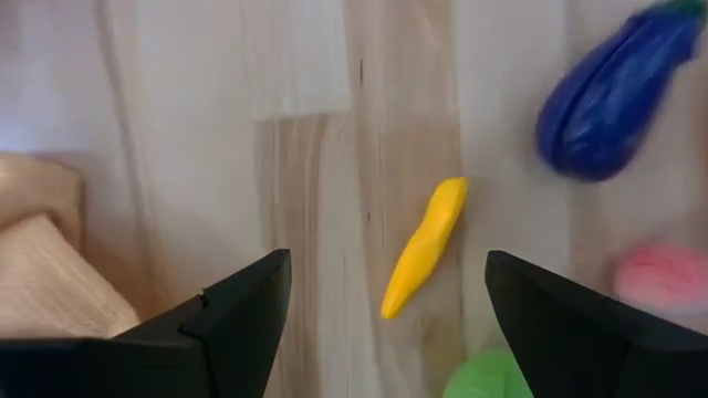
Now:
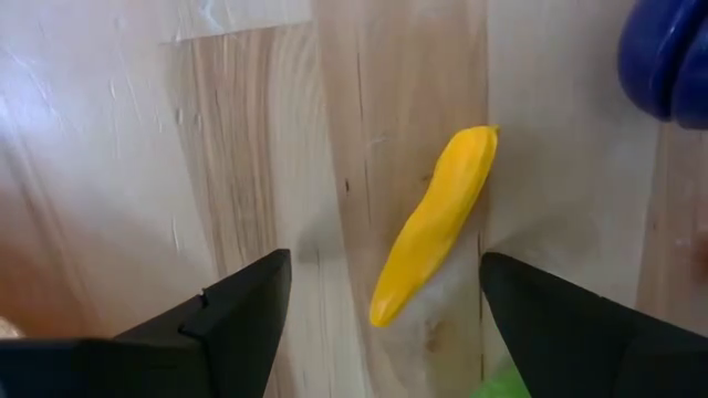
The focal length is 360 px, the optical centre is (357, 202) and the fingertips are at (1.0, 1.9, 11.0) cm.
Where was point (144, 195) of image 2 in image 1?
[225, 217]
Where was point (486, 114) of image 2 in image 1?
[460, 172]
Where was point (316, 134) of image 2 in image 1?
[350, 181]
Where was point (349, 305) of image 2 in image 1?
[365, 306]
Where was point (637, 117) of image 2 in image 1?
[554, 178]
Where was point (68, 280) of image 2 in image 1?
[153, 283]
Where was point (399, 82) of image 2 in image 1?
[405, 151]
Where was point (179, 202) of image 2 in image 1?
[250, 223]
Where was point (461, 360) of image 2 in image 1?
[448, 351]
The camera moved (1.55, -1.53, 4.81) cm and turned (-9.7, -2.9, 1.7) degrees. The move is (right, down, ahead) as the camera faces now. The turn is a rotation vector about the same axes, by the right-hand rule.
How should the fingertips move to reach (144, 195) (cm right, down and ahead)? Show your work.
Match in image 1: (225, 217)
Lens distortion: small
Without the rotation = (225, 217) rotated by (9.7, 2.9, -1.7) degrees = (244, 160)
Parallax in x = 244 - 144 = 100 px
Pixels from centre = 244 - 357 = -113 px
Depth = (focal length × move right - pixels from centre × move ahead) / parallax = (360 × 1.55 - (-113) × 4.81) / 100 = (558 - (-543.53)) / 100 = 1101.53 / 100 = 11.0 cm
Right of the camera = (x - centre x) × depth / focal length = (144 - 357) × 11.0 / 360 = -6.5 cm
Down from the camera = (y - centre y) × depth / focal length = (195 - 202) × 11.0 / 360 = -0.2 cm
Offset = (right, down, depth) - fingertips = (-6.5, -0.2, 11.0) - (1.0, 1.9, 11.0) = (-7.5, -2.1, 0.0) cm
Would the fingertips close on that exact spot? no
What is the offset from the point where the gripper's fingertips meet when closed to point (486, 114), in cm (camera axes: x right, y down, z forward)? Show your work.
Match in image 1: (460, 172)
Lens distortion: small
Without the rotation = (460, 172) rotated by (9.7, 2.9, -1.7) degrees = (482, 105)
Parallax in y = 105 - 114 = -9 px, too small to triangulate
Estimated depth ≈ 9.8 cm
Right of the camera = (x - centre x) × depth / focal length = (486 - 357) × 9.8 / 360 = 3.5 cm
Down from the camera = (y - centre y) × depth / focal length = (114 - 202) × 9.8 / 360 = -2.4 cm
Offset = (right, down, depth) - fingertips = (3.5, -2.4, 9.8) - (1.0, 1.9, 11.0) = (2.5, -4.3, -1.2) cm
Would the fingertips close on that exact spot? no
